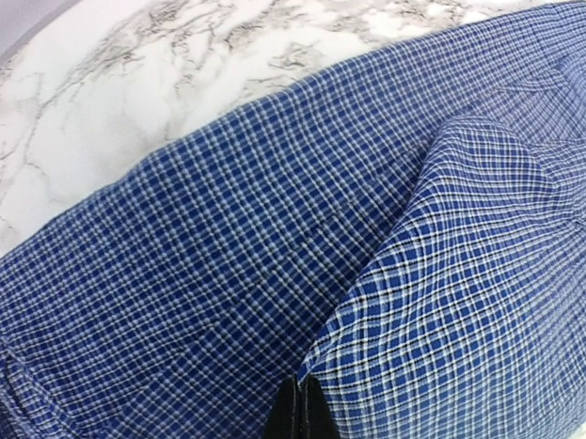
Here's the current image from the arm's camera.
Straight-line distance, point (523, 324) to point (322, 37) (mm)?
200 mm.

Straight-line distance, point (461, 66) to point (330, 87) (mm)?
98 mm.

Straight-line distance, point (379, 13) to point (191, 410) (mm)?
256 mm.

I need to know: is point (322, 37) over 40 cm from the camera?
No.

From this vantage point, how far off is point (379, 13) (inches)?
7.0 in.

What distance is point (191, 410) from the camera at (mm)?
123 mm.

